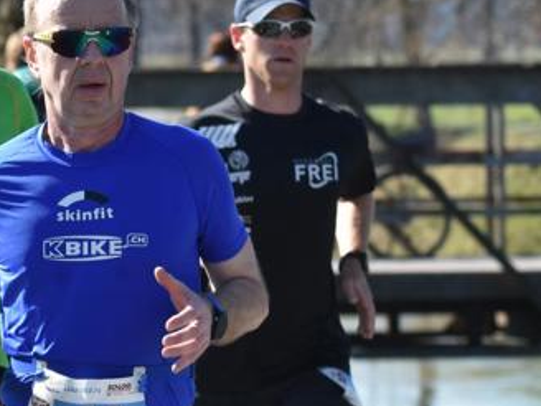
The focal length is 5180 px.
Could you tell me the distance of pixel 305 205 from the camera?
13964 mm

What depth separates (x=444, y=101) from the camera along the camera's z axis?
1337 inches

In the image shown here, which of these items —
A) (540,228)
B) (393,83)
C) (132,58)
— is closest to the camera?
(132,58)

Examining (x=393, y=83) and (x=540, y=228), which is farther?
(x=540, y=228)

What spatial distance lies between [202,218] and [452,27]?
47592 millimetres

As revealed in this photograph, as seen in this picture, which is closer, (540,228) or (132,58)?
(132,58)

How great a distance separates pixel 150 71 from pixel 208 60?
3446mm

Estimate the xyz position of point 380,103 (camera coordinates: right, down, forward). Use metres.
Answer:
(0.72, -0.65, 34.11)

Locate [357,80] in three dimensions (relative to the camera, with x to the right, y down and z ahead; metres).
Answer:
(0.57, -0.81, 34.04)

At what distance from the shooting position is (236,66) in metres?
39.0

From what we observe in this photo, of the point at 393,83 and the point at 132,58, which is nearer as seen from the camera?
the point at 132,58

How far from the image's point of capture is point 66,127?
10.0m

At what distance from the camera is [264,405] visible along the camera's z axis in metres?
13.9

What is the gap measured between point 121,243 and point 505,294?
2651 cm

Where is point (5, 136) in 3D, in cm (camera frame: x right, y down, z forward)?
(-58, -15, 1136)

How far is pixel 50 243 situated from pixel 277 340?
409cm

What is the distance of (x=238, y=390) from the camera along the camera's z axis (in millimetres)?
13936

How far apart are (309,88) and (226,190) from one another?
77.2 feet

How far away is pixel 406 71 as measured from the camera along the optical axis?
33.6m

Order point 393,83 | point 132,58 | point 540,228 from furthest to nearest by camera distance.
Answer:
point 540,228
point 393,83
point 132,58

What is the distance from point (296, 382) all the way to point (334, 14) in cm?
4680

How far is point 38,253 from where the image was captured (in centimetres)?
992

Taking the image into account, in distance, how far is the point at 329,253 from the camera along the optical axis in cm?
1414
